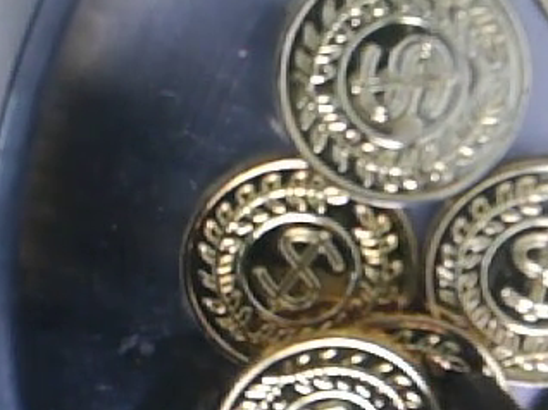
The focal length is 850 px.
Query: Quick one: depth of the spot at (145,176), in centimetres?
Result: 11.9 cm
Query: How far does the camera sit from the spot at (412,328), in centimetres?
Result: 11.9 cm
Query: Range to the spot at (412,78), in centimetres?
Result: 11.2 cm
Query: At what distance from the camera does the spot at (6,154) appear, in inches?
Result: 4.4 in
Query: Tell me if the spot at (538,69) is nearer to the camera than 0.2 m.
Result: yes
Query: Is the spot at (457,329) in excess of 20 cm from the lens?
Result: no
